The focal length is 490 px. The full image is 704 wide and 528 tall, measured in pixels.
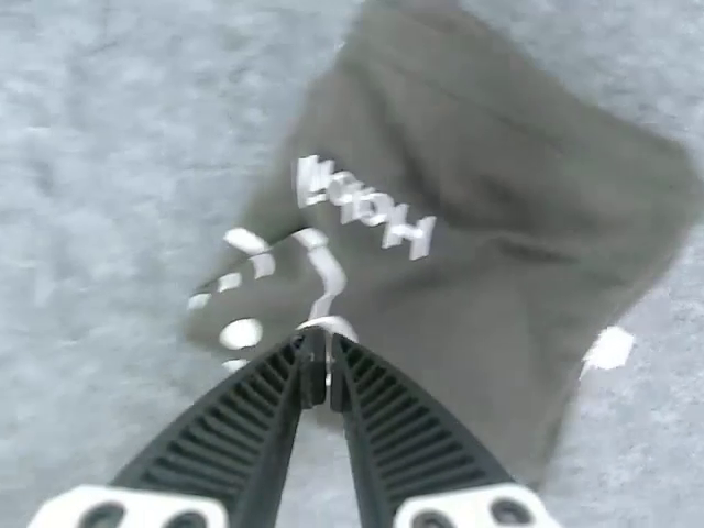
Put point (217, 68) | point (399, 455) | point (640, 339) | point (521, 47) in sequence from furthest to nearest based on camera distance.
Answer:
1. point (640, 339)
2. point (521, 47)
3. point (217, 68)
4. point (399, 455)

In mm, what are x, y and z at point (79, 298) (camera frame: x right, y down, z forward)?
(-142, 17, 251)

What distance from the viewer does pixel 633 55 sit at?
286 mm

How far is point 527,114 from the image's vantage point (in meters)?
0.260

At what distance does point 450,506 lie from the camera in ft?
0.241

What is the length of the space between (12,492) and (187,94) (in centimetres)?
22.8

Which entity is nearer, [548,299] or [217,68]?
[217,68]

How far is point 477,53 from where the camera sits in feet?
0.830

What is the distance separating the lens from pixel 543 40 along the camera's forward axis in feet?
0.900

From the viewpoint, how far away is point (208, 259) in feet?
0.850

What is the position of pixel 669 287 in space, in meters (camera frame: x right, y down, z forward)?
(0.195, 0.015, 0.316)

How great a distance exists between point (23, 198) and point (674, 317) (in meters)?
0.378

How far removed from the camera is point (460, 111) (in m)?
0.250

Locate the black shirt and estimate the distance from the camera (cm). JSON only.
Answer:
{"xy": [472, 253], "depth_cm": 25.9}

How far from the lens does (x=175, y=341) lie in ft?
0.863

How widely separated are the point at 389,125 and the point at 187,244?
0.119 metres

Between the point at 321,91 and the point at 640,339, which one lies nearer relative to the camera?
the point at 321,91

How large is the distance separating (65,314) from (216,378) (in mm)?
82
